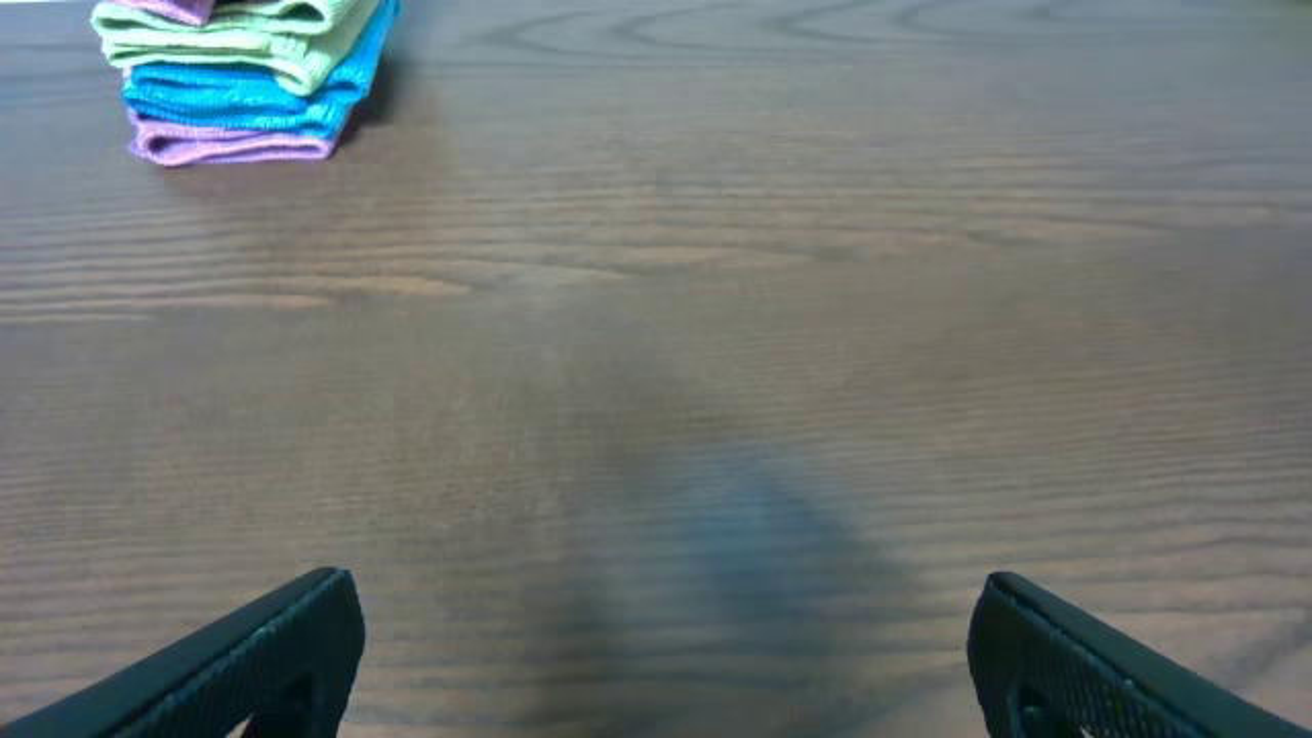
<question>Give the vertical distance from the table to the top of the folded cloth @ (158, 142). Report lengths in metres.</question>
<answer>0.023m.</answer>
